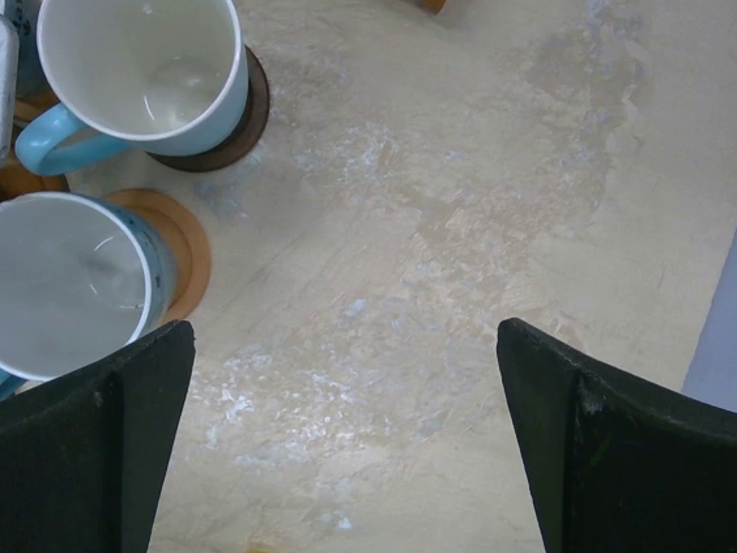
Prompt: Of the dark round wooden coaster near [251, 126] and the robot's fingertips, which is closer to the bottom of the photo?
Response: The robot's fingertips

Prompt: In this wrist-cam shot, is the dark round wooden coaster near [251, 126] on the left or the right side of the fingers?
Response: Left

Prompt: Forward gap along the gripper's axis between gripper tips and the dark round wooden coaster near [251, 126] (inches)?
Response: Approximately 7.6 inches

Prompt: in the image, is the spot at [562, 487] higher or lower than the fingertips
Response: Lower

